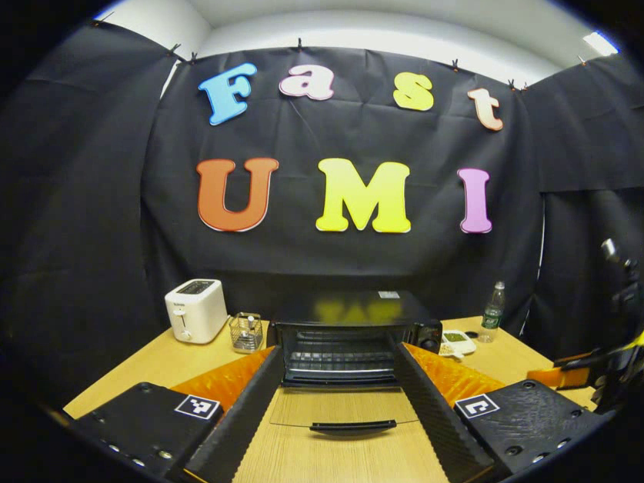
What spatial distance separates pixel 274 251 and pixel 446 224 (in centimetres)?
59.7

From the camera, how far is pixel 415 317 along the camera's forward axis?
403 mm

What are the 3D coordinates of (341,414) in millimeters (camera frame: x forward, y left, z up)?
(337, -26, -352)

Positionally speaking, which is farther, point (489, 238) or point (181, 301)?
point (489, 238)

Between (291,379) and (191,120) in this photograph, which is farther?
(191,120)

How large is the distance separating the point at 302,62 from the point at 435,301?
118.8 cm

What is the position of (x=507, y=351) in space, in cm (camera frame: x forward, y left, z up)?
(45.7, -49.3, -33.9)

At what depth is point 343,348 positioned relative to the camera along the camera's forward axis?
524mm

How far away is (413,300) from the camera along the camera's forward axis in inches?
19.65

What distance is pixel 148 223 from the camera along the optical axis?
756mm

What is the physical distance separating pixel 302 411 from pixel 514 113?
140.1 centimetres

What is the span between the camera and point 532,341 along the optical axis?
2.228ft

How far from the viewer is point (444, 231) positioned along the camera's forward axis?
0.779 metres

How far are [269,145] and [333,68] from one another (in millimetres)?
462

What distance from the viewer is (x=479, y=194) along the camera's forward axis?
0.765 meters

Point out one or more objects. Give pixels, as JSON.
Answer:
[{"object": "electric oven", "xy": [352, 334]}]

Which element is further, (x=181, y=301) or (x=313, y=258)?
(x=313, y=258)

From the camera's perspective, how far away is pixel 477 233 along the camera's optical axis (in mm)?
777
